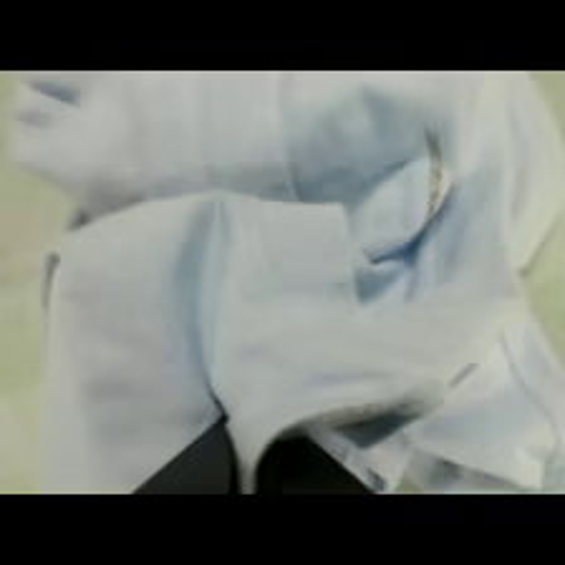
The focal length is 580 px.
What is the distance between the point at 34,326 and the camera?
304mm
